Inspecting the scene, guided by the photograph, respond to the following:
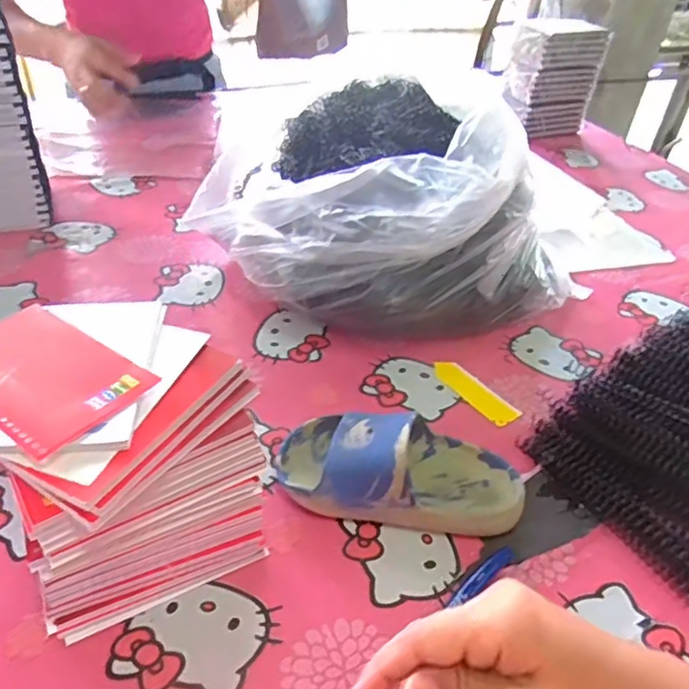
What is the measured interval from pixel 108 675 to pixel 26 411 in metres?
0.157

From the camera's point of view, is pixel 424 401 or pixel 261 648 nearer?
pixel 261 648

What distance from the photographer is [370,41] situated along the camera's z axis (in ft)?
6.546

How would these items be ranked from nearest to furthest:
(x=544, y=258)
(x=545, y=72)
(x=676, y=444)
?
1. (x=676, y=444)
2. (x=544, y=258)
3. (x=545, y=72)

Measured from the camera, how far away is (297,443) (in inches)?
18.54

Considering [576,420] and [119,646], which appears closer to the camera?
[119,646]

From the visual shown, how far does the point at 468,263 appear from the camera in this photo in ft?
1.859

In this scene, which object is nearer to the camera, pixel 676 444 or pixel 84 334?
pixel 84 334

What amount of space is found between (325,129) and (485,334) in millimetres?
259

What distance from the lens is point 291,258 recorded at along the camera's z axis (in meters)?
0.542

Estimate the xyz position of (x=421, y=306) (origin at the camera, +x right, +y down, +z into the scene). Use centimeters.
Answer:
(6.9, -3.4, 54.1)

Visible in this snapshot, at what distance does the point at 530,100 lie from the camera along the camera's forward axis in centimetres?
104.6

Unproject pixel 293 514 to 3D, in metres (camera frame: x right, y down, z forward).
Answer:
(-0.037, 0.123, 0.440)

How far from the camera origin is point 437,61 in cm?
211.0

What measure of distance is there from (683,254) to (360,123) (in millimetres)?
475

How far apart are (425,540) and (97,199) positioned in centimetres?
61.7

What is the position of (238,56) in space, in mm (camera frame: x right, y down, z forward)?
(-311, -845, 1777)

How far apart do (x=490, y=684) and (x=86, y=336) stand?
0.306m

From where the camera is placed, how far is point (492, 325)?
24.00 inches

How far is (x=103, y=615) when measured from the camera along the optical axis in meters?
0.365

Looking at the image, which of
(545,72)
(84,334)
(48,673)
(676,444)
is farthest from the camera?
(545,72)

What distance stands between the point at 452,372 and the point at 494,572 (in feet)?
0.685

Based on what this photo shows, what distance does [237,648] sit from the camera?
1.195 feet
